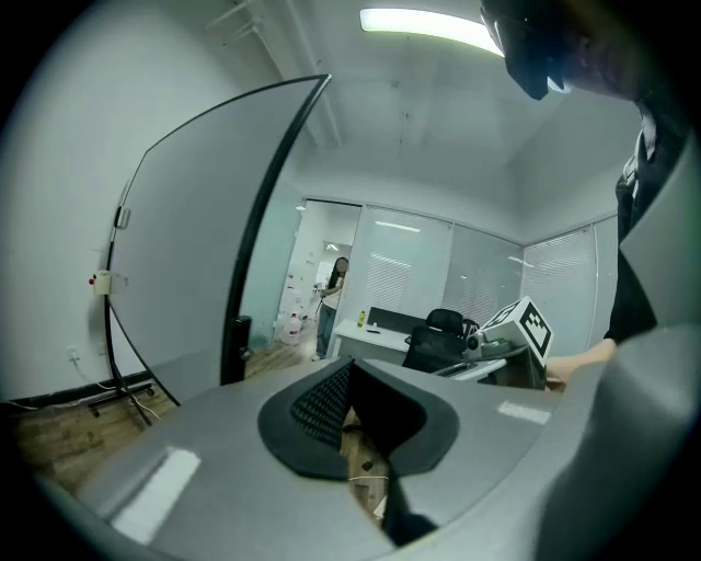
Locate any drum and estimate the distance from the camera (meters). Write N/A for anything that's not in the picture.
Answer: N/A
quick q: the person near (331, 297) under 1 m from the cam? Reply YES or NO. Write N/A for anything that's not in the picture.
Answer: NO.
